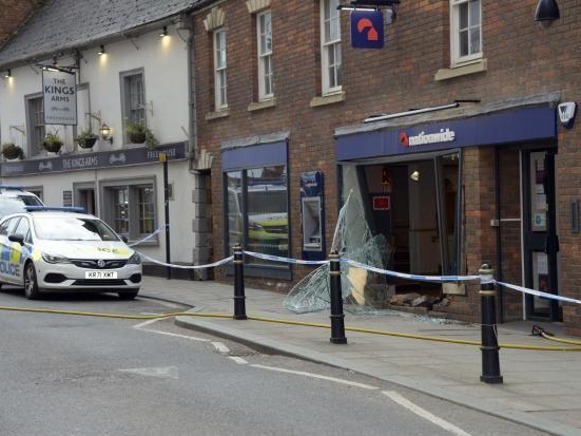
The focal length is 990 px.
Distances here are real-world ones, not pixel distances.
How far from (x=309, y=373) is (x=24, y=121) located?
21221 mm

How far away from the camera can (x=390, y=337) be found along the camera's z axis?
12.4 meters

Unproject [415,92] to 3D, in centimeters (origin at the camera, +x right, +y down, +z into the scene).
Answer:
(189, -189, 1484)

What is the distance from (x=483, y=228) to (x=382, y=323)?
1.93m

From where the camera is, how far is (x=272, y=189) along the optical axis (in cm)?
1918

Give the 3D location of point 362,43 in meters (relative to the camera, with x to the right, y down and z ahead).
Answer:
(1.09, -2.65, 15.05)

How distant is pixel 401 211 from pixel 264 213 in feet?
11.5

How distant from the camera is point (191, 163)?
22013 millimetres

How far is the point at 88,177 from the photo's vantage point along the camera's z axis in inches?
1030

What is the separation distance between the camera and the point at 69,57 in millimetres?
26591

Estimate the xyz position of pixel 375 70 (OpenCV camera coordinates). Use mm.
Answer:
(1364, -2357, 15766)

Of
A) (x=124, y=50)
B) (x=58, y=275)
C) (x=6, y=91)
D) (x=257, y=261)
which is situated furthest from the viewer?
(x=6, y=91)

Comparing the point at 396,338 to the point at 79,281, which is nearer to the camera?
the point at 396,338

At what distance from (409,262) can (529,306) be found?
12.2 ft

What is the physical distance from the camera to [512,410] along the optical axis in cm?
789

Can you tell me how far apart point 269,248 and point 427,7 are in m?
6.63

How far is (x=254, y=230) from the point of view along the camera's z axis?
19995 millimetres

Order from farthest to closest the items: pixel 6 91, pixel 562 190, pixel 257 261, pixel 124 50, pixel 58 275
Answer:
pixel 6 91 > pixel 124 50 > pixel 257 261 > pixel 58 275 > pixel 562 190

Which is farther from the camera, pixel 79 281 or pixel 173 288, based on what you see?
pixel 173 288

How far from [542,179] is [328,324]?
3.51 m

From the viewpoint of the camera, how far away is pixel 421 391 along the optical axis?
8.67m

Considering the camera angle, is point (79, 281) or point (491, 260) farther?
point (79, 281)

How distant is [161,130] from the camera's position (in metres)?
23.1
